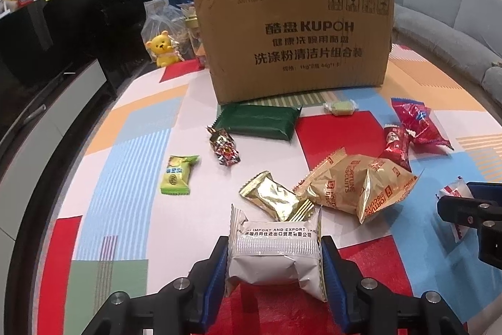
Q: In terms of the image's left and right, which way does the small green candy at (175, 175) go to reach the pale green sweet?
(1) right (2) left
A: (1)
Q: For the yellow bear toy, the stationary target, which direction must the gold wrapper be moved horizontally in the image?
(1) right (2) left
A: (2)
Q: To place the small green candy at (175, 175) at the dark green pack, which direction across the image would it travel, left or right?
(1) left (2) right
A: (2)
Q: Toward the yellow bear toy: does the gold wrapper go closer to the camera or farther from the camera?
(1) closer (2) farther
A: (2)
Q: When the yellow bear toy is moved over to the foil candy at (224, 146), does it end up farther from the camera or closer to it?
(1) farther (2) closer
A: (2)
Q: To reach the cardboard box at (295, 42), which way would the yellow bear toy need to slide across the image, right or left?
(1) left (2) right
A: (2)
